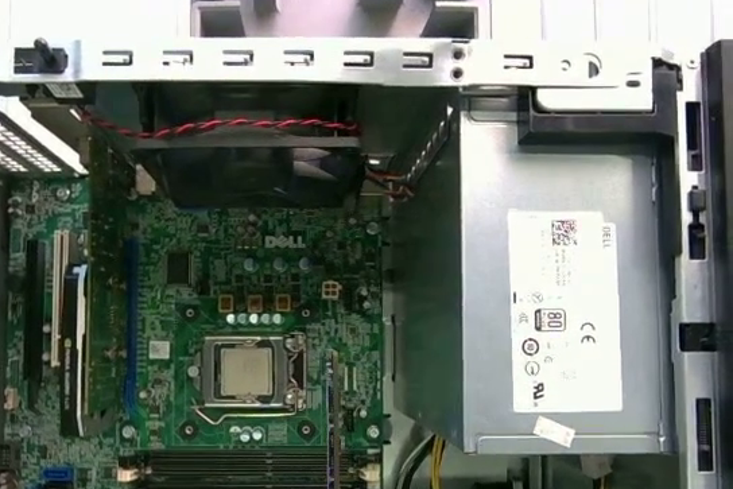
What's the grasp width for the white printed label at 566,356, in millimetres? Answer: ~42 millimetres
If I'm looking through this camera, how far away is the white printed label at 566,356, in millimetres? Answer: ~205 millimetres
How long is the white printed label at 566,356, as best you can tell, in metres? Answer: ~0.077 metres
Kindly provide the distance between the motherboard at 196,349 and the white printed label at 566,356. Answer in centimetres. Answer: ~21.9 centimetres
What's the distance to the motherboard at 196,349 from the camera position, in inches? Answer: ~13.6 inches
